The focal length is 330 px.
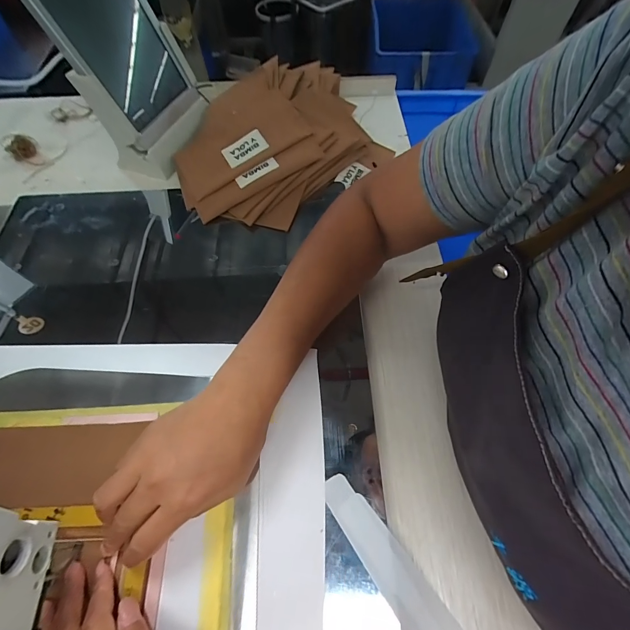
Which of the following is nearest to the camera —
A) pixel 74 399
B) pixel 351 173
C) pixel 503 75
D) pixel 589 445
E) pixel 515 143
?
pixel 589 445

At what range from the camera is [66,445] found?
301mm

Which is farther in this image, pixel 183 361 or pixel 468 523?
pixel 183 361

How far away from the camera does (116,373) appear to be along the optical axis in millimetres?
334

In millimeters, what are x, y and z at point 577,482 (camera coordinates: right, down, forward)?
(146, 93, 182)

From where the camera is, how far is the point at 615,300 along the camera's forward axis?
166 millimetres

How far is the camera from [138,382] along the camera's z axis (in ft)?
1.08

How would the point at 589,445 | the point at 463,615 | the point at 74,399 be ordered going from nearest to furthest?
the point at 589,445 < the point at 463,615 < the point at 74,399

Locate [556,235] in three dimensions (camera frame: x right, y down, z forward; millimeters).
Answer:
(146, -48, 198)

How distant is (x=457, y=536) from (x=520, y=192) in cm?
27.2

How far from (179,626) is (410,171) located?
40.0cm

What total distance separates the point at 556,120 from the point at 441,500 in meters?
0.29

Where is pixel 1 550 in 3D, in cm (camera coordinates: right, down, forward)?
(-16.2, 12.2, 17.0)

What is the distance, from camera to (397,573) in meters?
0.26

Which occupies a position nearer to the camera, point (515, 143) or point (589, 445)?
point (589, 445)

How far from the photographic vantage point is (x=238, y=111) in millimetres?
489

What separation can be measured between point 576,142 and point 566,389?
0.14 m

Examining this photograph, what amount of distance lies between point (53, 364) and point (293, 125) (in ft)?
1.32

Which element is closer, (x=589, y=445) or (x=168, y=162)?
(x=589, y=445)

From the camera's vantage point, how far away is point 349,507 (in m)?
0.27

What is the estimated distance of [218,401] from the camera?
250 millimetres

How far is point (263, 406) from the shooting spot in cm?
25.9

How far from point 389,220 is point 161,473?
28.1 centimetres
